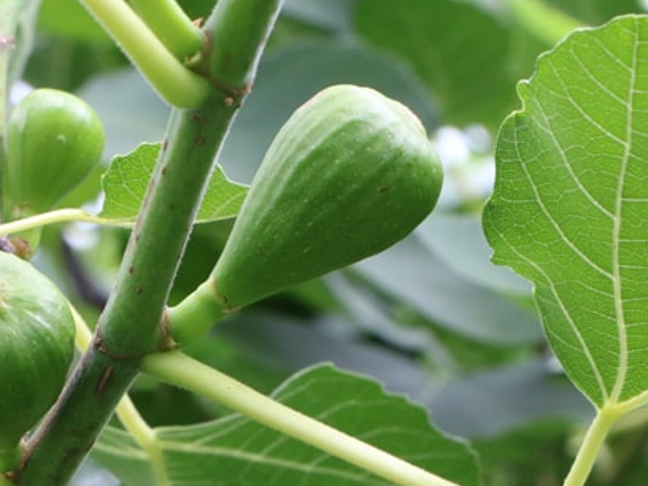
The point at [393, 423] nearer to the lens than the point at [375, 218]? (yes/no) No
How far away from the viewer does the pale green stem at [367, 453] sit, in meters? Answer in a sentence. The picture puts the pale green stem at [367, 453] at a depth of 0.471m.
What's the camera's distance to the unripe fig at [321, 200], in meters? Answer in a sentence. Looking through the camera, the unripe fig at [321, 200] is about 0.462m away.
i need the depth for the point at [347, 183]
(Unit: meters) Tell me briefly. The point at [347, 183] lies at roughly 0.461m from the camera.
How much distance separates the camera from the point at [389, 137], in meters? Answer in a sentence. The picture puts the point at [389, 137] at a depth of 0.461m.
